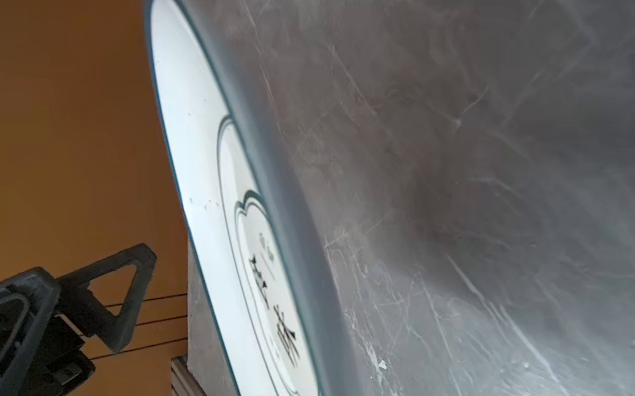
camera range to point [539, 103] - 17.9 centimetres
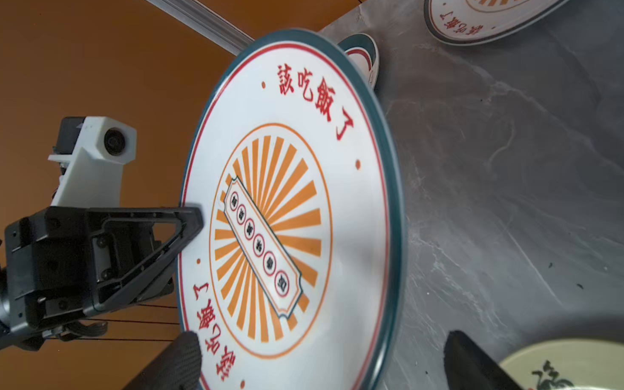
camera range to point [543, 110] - 21.1 centimetres
